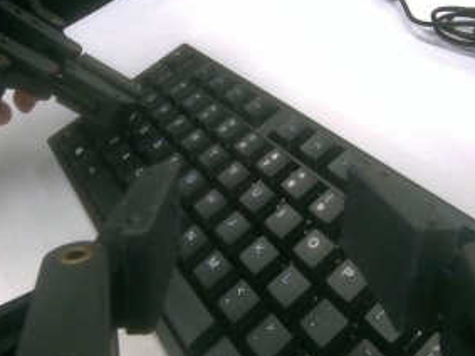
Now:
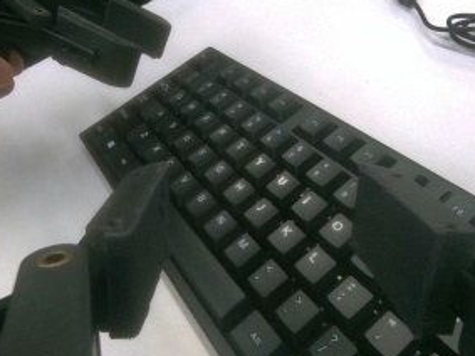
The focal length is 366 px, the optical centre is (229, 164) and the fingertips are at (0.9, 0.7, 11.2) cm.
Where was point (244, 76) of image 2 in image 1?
[219, 75]
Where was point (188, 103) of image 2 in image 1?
[160, 105]
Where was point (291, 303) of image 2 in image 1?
[262, 329]
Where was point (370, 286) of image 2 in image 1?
[345, 309]
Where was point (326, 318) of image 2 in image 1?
[299, 344]
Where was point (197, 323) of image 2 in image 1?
[165, 351]
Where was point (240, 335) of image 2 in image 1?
out of view
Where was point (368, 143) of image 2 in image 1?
[347, 150]
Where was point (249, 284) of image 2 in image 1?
[219, 308]
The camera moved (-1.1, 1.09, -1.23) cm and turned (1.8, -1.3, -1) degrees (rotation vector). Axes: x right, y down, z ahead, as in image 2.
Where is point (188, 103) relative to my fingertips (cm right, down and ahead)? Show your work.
In image 1: (160, 105)
Lens distortion: small, but there's too little parallax to triangulate reliably
Estimated depth ≈ 25.8 cm
Right of the camera = (x - centre x) * depth / focal length = (188 - 229) * 25.8 / 366 = -2.9 cm
Down from the camera = (y - centre y) * depth / focal length = (103 - 164) * 25.8 / 366 = -4.3 cm
Offset = (right, down, depth) - fingertips = (-2.9, -4.3, 25.8) - (0.9, 0.7, 11.2) = (-3.8, -5.0, 14.6) cm
If I closed now, would that point be between the fingertips? no
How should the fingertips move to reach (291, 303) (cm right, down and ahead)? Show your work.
In image 1: (262, 329)
Lens distortion: small
Corrected for the turn = (262, 329) rotated by (-1.8, 1.3, 1) degrees = (268, 344)
Parallax in y = 344 - 303 = 41 px
Pixels from centre = 344 - 164 = 180 px
Depth = (focal length * move down - pixels from centre * move ahead) / parallax = (366 * 1.09 - 180 * (-1.23)) / 41 = (398.94 - (-221.4)) / 41 = 620.34 / 41 = 15.1 cm
Right of the camera = (x - centre x) * depth / focal length = (291 - 229) * 15.1 / 366 = 2.6 cm
Down from the camera = (y - centre y) * depth / focal length = (303 - 164) * 15.1 / 366 = 5.7 cm
Offset = (right, down, depth) - fingertips = (2.6, 5.7, 15.1) - (0.9, 0.7, 11.2) = (1.7, 5.0, 3.9) cm
If I closed now, would that point be between the fingertips? no
